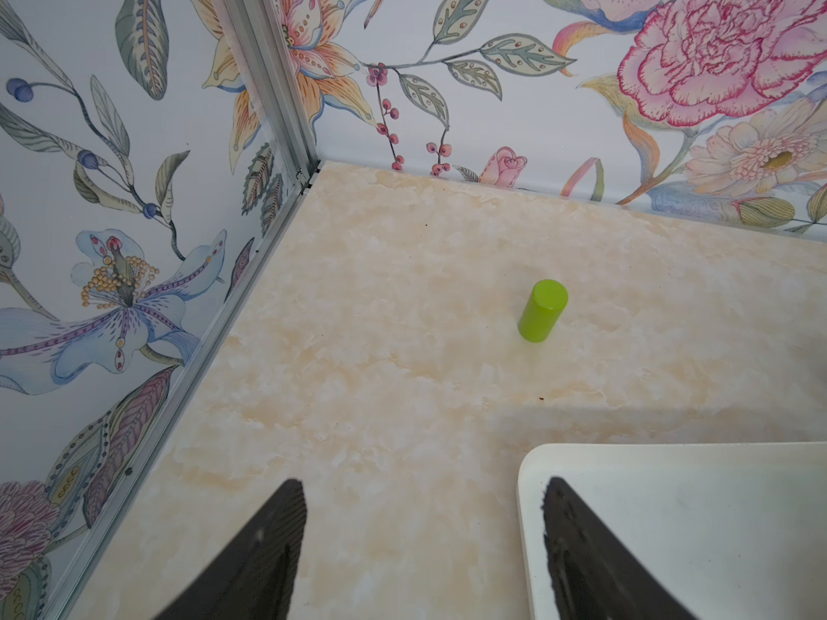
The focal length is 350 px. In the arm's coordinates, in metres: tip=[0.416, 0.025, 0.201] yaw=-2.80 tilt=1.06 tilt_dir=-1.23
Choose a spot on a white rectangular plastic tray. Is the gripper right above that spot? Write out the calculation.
White rectangular plastic tray: at (759, 528)
Going straight down, the gripper lands at: (426, 531)
Gap right in the image ≈ 0.242 m
Gap up in the image ≈ 0.000 m
Image right, in the arm's axes = (cos(yaw), sin(yaw)) = (cos(-2.80), sin(-2.80)) = (-0.942, -0.335)
Image up, in the arm's axes = (-sin(yaw), cos(yaw)) = (0.335, -0.942)
Move = gap right × image right + gap up × image up = 0.242 × (-0.942, -0.335) + 0.000 × (0.335, -0.942) = (-0.228, -0.081) m
Target = tip + move = (0.416, 0.025) + (-0.228, -0.081) = (0.188, -0.056) m
Distance to move = √((-0.228)² + (-0.081)²) = 0.242 m
Lined up (within 0.02 m)? 0.242 ≥ 0.02, so no
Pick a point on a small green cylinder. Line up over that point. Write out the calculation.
Small green cylinder: at (549, 295)
Going straight down, the gripper lands at: (426, 531)
Gap right in the image ≈ 0.102 m
Gap up in the image ≈ 0.154 m
Image right, in the arm's axes = (cos(yaw), sin(yaw)) = (cos(-2.80), sin(-2.80)) = (-0.942, -0.335)
Image up, in the arm's axes = (-sin(yaw), cos(yaw)) = (0.335, -0.942)
Move = gap right × image right + gap up × image up = 0.102 × (-0.942, -0.335) + 0.154 × (0.335, -0.942) = (-0.044, -0.179) m
Target = tip + move = (0.416, 0.025) + (-0.044, -0.179) = (0.372, -0.154) m
Distance to move = √((-0.044)² + (-0.179)²) = 0.184 m
Already lined up (within 0.02 m)? 0.184 ≥ 0.02, so no
